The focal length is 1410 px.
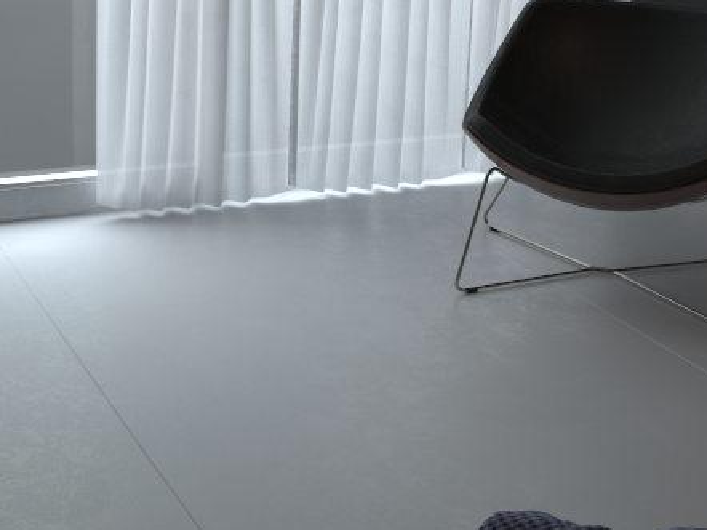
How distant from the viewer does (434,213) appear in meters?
4.29

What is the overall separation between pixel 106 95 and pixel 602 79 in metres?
1.41

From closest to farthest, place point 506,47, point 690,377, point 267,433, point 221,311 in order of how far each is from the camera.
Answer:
1. point 267,433
2. point 690,377
3. point 221,311
4. point 506,47

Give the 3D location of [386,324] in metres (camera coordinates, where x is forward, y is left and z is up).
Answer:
(3.45, -0.08, -0.14)

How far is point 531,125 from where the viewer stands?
3853mm

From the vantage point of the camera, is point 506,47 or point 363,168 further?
point 363,168

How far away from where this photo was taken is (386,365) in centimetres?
322

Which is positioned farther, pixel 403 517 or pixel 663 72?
pixel 663 72

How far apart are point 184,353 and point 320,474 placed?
2.05ft

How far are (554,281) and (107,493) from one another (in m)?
1.55

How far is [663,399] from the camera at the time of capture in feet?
10.2

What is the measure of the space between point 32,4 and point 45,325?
1.06 metres

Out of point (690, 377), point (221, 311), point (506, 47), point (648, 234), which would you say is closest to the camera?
point (690, 377)

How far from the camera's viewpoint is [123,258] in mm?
3805

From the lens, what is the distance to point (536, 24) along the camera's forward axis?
13.0 feet

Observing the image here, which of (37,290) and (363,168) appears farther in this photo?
(363,168)

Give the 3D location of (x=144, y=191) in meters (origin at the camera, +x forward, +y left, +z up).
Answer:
(4.16, 0.61, 0.22)

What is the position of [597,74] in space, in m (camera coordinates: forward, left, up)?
(3.98, -0.69, 0.54)

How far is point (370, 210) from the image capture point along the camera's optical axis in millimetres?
4293

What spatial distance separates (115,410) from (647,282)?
1544mm

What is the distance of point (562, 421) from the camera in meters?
3.00

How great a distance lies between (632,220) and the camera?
14.1 feet

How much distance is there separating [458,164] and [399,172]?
9.3 inches
